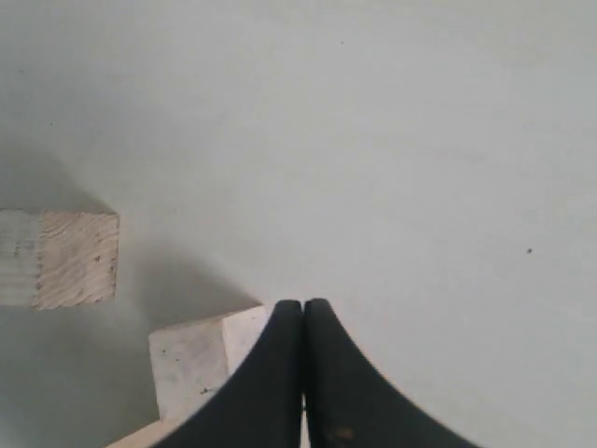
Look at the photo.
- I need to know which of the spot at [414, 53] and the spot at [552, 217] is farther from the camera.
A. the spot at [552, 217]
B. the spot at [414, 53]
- B.
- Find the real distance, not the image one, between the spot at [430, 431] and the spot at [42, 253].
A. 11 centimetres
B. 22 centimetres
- B.
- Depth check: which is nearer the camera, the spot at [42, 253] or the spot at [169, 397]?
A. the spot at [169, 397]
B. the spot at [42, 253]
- A.
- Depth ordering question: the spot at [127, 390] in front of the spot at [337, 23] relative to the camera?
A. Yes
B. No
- B.
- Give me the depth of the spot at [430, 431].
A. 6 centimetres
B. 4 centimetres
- A.
